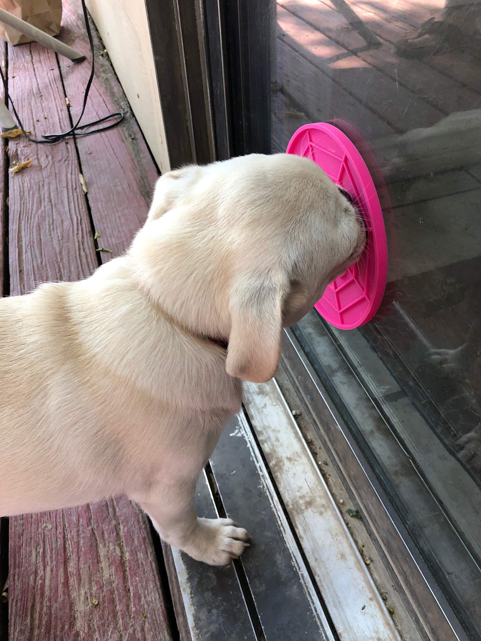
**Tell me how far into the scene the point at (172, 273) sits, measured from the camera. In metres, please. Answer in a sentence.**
Relative to the camera, the point at (172, 273) sits at a depth of 0.501 metres.

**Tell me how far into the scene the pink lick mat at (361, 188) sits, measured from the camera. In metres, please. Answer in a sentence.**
Relative to the camera, the pink lick mat at (361, 188) sits at a depth of 0.564 metres.

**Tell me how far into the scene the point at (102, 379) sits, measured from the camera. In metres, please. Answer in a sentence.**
Relative to the camera, the point at (102, 379) sits at a depth of 0.524 metres.

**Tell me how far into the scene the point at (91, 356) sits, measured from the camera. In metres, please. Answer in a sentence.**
Relative to the camera, the point at (91, 356) sits at a depth of 0.530 metres.

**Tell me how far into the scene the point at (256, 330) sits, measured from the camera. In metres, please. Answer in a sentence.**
Relative to the camera, the point at (256, 330) sits at a depth of 0.461 metres.

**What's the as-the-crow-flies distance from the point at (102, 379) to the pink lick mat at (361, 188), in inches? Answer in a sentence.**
Taking depth into account, the point at (102, 379) and the pink lick mat at (361, 188) are 11.0 inches apart.

